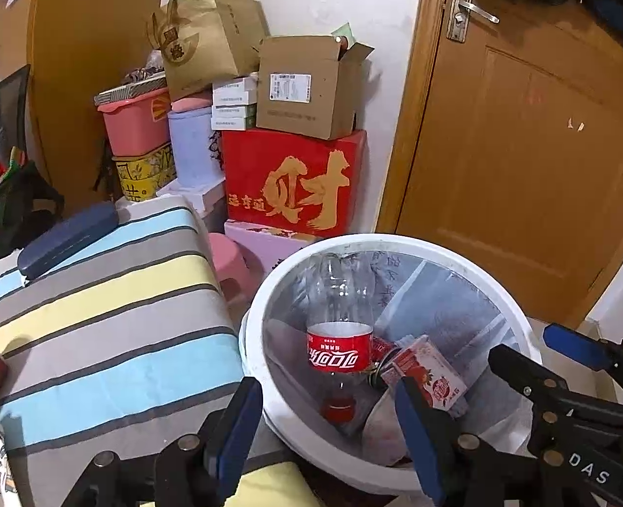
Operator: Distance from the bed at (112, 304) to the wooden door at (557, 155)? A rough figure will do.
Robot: around 100cm
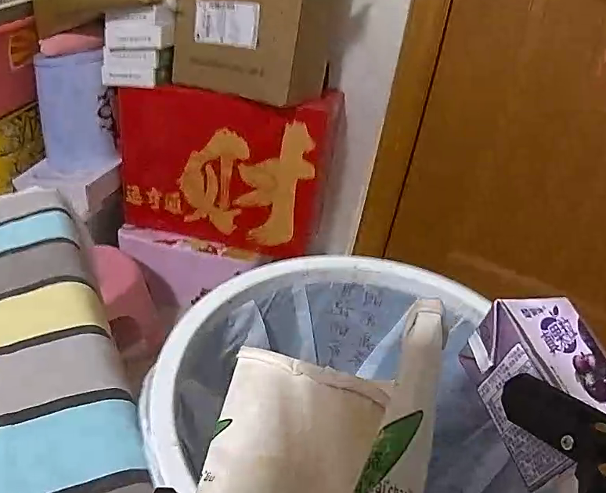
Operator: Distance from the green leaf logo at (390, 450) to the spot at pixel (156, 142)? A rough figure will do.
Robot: around 87cm
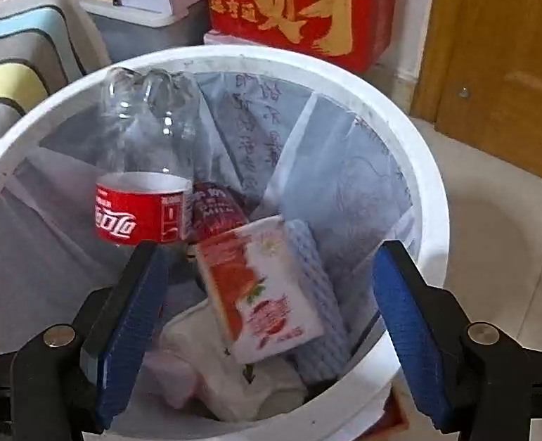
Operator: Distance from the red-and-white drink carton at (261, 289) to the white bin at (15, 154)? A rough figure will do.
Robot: around 16cm
